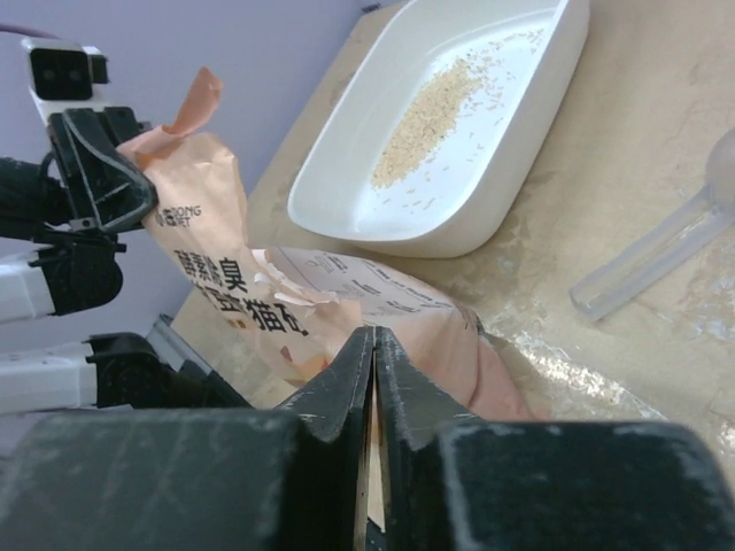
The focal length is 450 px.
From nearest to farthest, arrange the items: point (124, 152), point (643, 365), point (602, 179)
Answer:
point (643, 365) → point (124, 152) → point (602, 179)

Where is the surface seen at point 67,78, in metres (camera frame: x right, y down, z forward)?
(-0.252, -0.166, 0.364)

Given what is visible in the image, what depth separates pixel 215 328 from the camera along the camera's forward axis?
0.67 meters

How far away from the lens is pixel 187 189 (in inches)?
11.44

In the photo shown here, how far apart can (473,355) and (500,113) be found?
0.999 ft

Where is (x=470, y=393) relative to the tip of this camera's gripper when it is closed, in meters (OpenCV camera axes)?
(0.063, 0.055, 0.146)

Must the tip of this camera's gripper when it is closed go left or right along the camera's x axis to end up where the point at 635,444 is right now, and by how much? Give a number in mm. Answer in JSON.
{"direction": "right", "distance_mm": 21}

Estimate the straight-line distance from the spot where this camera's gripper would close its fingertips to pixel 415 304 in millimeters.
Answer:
135

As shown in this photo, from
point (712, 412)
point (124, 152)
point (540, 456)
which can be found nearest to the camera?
point (540, 456)

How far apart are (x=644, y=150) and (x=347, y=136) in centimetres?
34.2

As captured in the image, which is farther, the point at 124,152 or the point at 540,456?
the point at 124,152

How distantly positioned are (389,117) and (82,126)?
0.37m

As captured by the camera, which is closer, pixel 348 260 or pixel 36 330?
pixel 348 260

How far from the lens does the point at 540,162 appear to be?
0.42 meters

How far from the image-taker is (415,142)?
21.98 inches

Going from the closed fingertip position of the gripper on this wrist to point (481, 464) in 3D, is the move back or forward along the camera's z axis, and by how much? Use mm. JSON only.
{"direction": "back", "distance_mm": 117}

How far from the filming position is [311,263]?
324 millimetres

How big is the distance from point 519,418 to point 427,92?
0.45 m

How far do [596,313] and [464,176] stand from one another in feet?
0.70

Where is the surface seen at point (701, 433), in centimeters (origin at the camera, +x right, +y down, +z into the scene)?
(18.5, 8.6, 25.4)

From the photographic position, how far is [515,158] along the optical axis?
37.8 centimetres

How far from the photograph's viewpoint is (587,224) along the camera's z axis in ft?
1.19

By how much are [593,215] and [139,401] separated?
493mm

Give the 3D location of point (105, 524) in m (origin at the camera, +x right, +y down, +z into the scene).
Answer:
(-0.018, 0.016, 0.030)

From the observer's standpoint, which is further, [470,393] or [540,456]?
[470,393]

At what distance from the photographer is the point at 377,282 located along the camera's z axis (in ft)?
1.02

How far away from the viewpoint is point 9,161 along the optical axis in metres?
0.38
